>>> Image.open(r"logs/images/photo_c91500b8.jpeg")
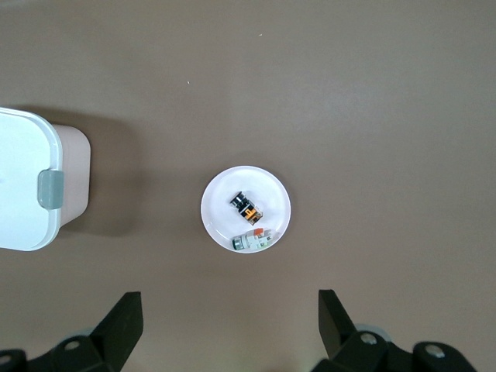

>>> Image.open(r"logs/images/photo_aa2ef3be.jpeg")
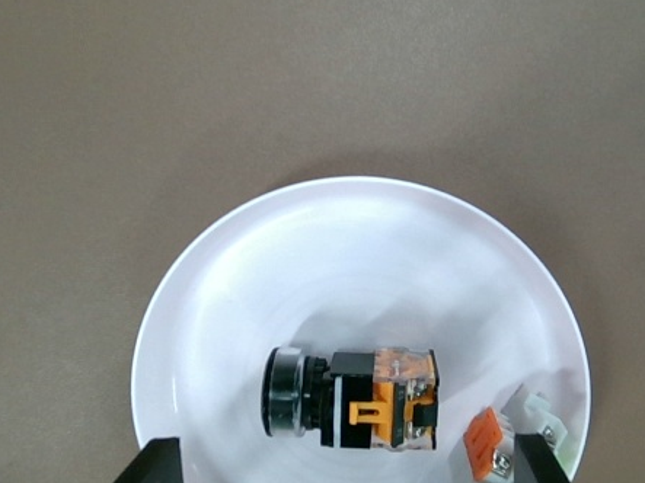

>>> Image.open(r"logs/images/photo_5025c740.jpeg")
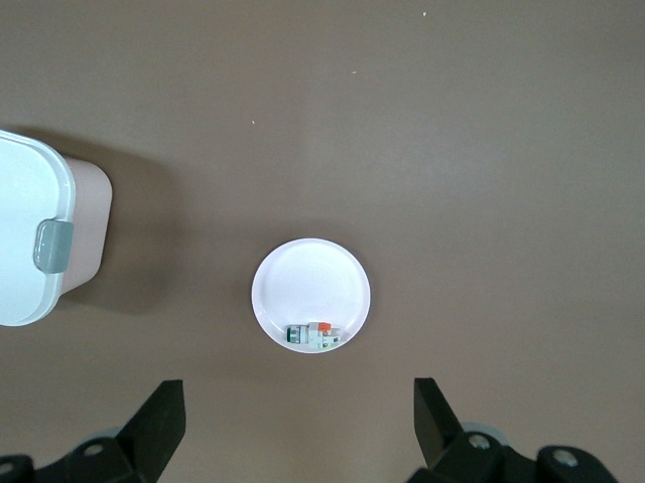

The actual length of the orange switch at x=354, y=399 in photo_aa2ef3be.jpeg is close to 2.6 inches.
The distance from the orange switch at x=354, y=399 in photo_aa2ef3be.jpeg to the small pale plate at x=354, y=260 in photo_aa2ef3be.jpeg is 2.2 inches.
